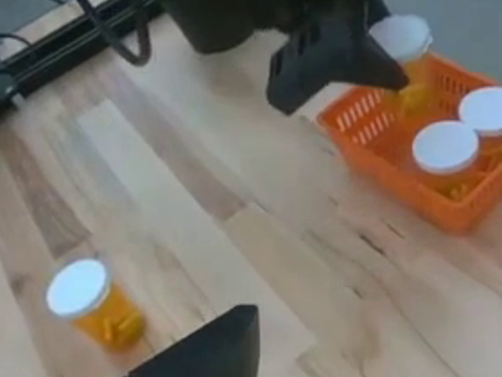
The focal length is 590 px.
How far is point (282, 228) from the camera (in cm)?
47.9
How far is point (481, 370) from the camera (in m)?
0.368
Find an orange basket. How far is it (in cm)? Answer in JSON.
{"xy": [368, 112], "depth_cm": 49.1}
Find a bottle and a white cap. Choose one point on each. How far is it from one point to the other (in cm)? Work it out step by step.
Bottle: pixel (88, 302), depth ~ 39.3 cm
White cap: pixel (492, 108), depth ~ 41.2 cm
Offset in the image plane ~ 30.9 cm
Depth offset = 41.2 - 39.3 = 1.9 cm
Distance = sqrt(offset in the image plane**2 + depth offset**2) = sqrt(30.9**2 + 1.9**2) = 31.0 cm
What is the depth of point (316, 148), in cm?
52.9
